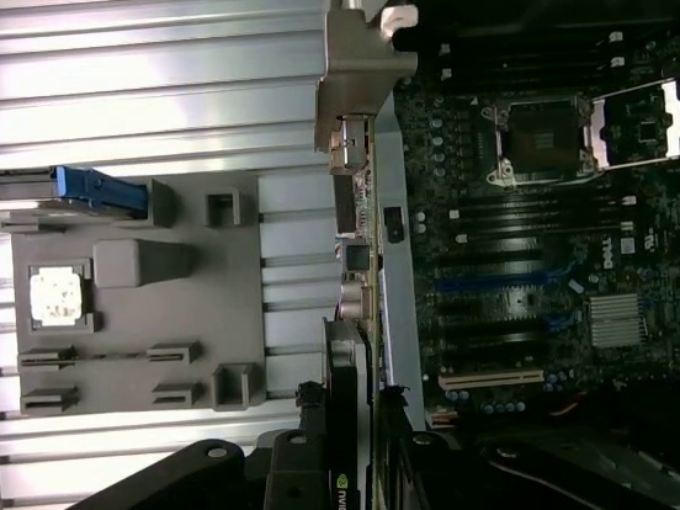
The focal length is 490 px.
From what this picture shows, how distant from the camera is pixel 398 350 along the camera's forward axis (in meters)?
0.267

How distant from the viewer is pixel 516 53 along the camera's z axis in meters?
0.417

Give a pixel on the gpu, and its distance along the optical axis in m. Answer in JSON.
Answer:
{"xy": [350, 365], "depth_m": 0.146}

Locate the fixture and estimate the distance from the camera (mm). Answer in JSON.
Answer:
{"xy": [134, 315], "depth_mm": 422}

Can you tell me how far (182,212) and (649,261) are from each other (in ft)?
1.346

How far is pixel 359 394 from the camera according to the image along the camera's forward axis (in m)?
0.142

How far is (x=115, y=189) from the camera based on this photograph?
0.327 m

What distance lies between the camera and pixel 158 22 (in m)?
0.428

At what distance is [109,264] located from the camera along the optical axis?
283mm

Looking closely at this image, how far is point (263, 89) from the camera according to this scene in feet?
1.412

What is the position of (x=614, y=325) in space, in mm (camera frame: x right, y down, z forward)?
(235, 61, 421)

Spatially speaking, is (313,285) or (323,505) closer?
(323,505)

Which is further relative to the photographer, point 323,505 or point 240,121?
point 240,121

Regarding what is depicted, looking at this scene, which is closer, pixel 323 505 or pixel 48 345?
pixel 323 505

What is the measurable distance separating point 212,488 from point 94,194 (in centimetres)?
25.5

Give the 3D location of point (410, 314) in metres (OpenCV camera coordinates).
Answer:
(0.038, 0.033, 0.267)

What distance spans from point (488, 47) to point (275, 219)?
23.5 cm

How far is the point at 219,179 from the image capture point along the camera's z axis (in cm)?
42.6

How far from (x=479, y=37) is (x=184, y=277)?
12.85 inches
